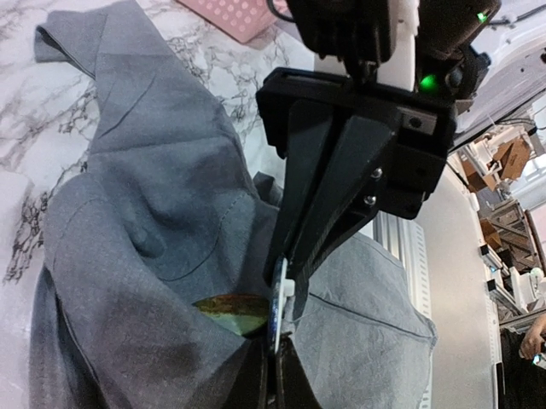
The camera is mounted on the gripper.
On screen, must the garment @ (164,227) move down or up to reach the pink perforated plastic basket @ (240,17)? up
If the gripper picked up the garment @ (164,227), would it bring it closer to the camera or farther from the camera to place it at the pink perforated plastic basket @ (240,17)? farther
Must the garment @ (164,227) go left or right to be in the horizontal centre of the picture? right
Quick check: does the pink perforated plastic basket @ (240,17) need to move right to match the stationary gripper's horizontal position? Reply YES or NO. YES.
